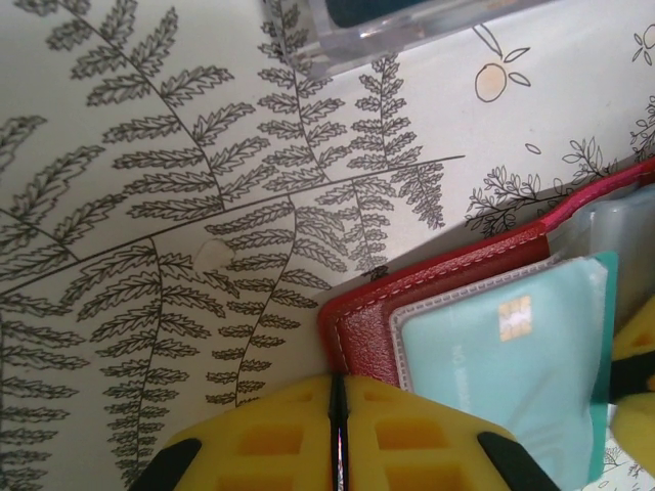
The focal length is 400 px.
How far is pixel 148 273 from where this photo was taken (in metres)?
0.069

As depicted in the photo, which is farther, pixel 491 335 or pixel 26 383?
pixel 491 335

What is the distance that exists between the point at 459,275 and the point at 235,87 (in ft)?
0.204

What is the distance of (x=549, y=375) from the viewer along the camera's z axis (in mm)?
102

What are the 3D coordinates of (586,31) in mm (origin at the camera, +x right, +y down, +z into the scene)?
(59, -50, 91)

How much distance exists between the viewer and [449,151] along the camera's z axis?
86 mm

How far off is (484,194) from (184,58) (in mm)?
69

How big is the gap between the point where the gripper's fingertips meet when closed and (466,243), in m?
0.047

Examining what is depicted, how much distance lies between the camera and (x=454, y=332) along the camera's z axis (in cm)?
9.1

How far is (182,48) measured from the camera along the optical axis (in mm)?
61

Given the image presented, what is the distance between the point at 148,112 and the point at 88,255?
2.5 cm

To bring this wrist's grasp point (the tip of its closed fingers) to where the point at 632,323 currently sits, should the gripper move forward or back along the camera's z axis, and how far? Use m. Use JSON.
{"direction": "forward", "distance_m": 0.021}

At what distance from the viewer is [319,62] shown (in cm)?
6.9

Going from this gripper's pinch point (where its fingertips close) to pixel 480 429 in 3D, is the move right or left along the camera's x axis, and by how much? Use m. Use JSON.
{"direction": "right", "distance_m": 0.022}

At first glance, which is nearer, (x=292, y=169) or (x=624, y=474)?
(x=292, y=169)

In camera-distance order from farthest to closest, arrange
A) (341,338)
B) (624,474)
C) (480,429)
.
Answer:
(624,474), (341,338), (480,429)

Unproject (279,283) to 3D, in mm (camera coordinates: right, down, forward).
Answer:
(-10, 8, 80)

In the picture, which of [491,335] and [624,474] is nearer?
[491,335]

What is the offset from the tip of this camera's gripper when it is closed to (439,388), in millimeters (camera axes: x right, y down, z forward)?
(24, 0, 2)

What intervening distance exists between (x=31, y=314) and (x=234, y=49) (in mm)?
54

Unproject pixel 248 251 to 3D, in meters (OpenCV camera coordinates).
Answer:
(-0.016, 0.001, 0.075)

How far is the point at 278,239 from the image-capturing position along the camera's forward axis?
77 mm

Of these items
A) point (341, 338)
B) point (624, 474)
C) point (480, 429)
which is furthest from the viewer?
point (624, 474)

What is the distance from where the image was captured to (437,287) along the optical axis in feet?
0.299

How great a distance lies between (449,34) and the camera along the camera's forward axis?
78 millimetres

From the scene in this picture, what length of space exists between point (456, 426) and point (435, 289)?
33 mm
